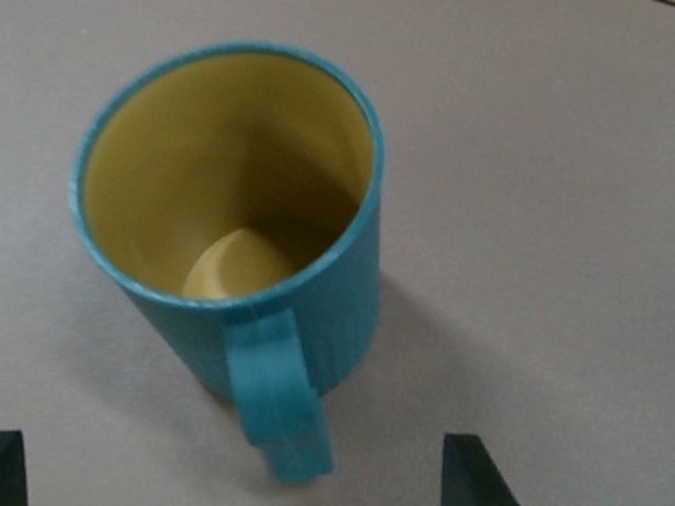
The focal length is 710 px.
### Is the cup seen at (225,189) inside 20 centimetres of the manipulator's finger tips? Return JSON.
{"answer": true}

